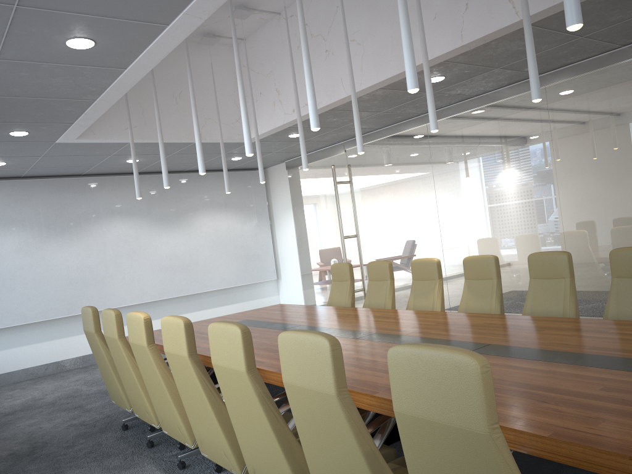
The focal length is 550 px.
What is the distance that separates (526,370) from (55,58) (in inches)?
163

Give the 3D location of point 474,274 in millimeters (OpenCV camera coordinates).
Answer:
(1727, 406, 5948)

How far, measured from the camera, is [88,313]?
5.68 meters

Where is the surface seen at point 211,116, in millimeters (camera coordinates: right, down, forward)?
(-1599, -1834, 8364)

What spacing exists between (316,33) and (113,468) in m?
5.48

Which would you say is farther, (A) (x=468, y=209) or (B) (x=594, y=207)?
(A) (x=468, y=209)

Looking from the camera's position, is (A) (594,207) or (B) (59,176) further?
(B) (59,176)

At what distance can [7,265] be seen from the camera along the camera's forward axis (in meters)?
9.23

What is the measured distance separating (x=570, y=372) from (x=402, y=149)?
20.7ft

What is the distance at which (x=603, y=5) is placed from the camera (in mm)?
4748

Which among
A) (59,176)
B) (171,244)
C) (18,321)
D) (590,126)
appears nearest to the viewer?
(590,126)

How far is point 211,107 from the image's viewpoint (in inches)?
330

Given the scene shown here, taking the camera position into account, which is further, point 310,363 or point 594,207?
point 594,207

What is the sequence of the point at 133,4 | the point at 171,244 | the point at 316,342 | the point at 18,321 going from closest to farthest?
the point at 316,342
the point at 133,4
the point at 18,321
the point at 171,244

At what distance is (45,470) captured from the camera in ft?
16.7

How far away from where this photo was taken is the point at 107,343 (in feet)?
17.3

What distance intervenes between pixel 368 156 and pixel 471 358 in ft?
26.7

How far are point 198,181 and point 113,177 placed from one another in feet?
5.68

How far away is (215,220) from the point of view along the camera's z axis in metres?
11.6

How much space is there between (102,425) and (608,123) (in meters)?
6.81

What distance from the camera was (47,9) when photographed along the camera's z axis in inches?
138

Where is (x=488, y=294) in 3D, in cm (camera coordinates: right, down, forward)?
(182, 60, 579)

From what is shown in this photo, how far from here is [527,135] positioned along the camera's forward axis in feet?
23.7
